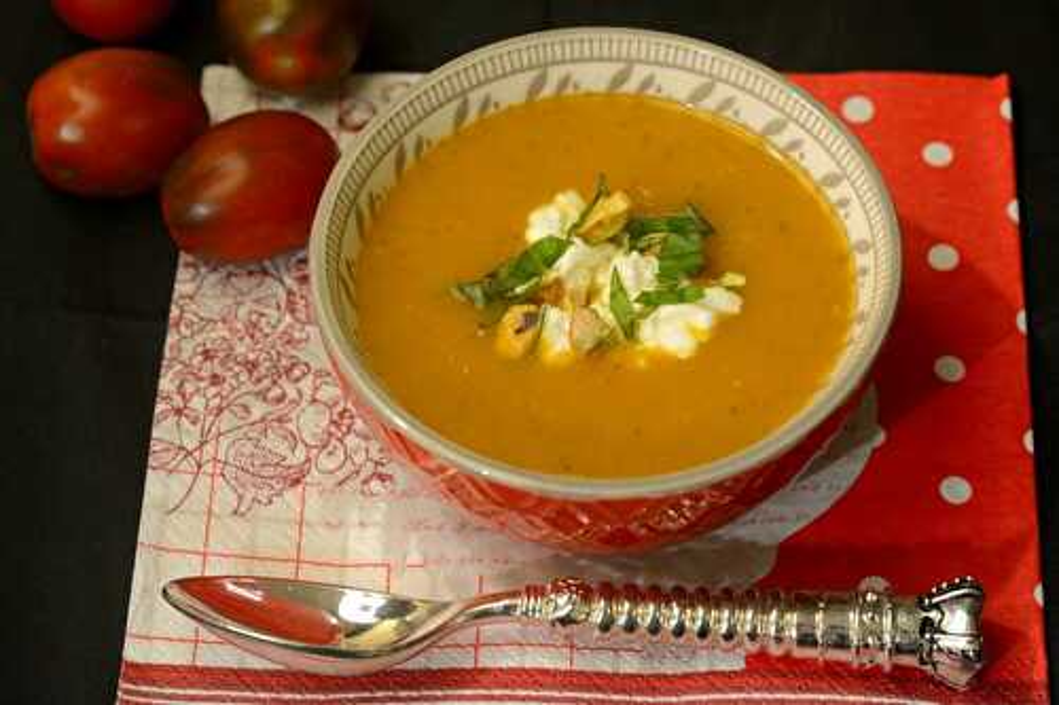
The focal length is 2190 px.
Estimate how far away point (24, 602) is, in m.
0.567
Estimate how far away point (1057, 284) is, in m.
0.613
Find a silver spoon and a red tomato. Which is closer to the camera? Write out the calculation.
Silver spoon: pixel (596, 608), depth ≈ 52.4 cm
Red tomato: pixel (113, 121), depth ≈ 61.4 cm
Comparison: 52.4 < 61.4
Closer to the camera: silver spoon
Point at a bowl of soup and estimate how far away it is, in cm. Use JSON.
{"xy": [606, 282], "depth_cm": 55.0}
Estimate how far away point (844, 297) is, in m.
0.550
